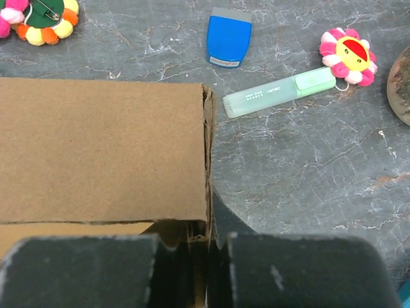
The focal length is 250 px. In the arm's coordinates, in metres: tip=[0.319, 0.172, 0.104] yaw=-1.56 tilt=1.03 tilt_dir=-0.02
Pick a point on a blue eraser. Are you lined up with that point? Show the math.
Blue eraser: pixel (228, 39)
Where the gripper would land if lowered straight down: (200, 189)
Gap right in the picture ≈ 0.031 m
Gap up in the picture ≈ 0.145 m
Picture right, in the arm's axes = (cos(yaw), sin(yaw)) = (cos(-1.56), sin(-1.56)) = (0.011, -1.000)
Picture up, in the arm's axes = (-sin(yaw), cos(yaw)) = (1.000, 0.011)
Move = gap right × picture right + gap up × picture up = 0.031 × (0.011, -1.000) + 0.145 × (1.000, 0.011) = (0.145, -0.029) m
Target = tip + move = (0.319, 0.172) + (0.145, -0.029) = (0.464, 0.143) m
Distance to move = √(0.145² + (-0.029)²) = 0.148 m
Lined up (within 0.02 m)? 0.148 ≥ 0.02, so no
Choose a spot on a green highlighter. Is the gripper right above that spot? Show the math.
Green highlighter: pixel (279, 93)
Where the gripper would land if lowered straight down: (200, 189)
Gap right in the picture ≈ 0.080 m
Gap up in the picture ≈ 0.095 m
Picture right, in the arm's axes = (cos(yaw), sin(yaw)) = (cos(-1.56), sin(-1.56)) = (0.011, -1.000)
Picture up, in the arm's axes = (-sin(yaw), cos(yaw)) = (1.000, 0.011)
Move = gap right × picture right + gap up × picture up = 0.080 × (0.011, -1.000) + 0.095 × (1.000, 0.011) = (0.096, -0.079) m
Target = tip + move = (0.319, 0.172) + (0.096, -0.079) = (0.415, 0.093) m
Distance to move = √(0.096² + (-0.079)²) = 0.124 m
Lined up (within 0.02 m)? 0.124 ≥ 0.02, so no
